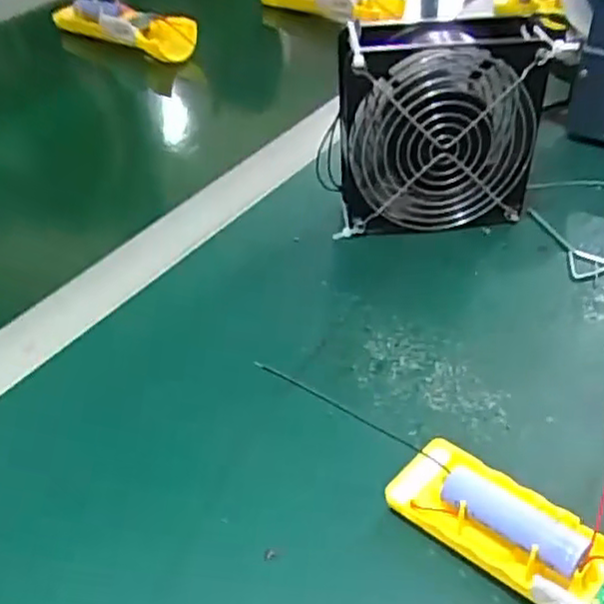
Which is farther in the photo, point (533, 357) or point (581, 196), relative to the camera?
point (581, 196)

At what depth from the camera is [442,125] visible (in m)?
0.421

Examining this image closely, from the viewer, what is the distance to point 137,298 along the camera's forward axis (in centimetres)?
42.9

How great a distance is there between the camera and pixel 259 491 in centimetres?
32.7

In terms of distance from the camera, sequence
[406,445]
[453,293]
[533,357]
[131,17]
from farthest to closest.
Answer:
[131,17] → [453,293] → [533,357] → [406,445]

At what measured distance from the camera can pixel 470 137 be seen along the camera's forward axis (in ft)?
1.400

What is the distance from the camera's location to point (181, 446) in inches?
13.41

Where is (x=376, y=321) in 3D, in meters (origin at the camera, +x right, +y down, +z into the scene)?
(0.046, 0.013, 0.409)

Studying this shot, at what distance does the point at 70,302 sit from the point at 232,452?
15.9 cm

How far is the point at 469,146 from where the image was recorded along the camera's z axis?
43.1cm

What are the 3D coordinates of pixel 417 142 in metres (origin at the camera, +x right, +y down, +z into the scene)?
(0.072, -0.094, 0.428)

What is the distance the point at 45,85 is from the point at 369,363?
971 millimetres

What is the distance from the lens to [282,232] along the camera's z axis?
1.560ft

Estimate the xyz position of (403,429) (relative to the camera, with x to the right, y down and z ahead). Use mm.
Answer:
(54, 67, 349)

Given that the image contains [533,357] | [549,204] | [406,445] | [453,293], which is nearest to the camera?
[406,445]

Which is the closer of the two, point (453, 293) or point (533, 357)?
point (533, 357)

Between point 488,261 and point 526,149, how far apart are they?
0.237ft

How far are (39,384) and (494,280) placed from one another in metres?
0.273

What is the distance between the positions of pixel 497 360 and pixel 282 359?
0.122 metres

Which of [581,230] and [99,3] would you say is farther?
[99,3]

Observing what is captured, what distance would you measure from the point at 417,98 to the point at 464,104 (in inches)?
1.12

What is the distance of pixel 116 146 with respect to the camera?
4.096 ft

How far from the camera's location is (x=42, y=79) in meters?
1.165
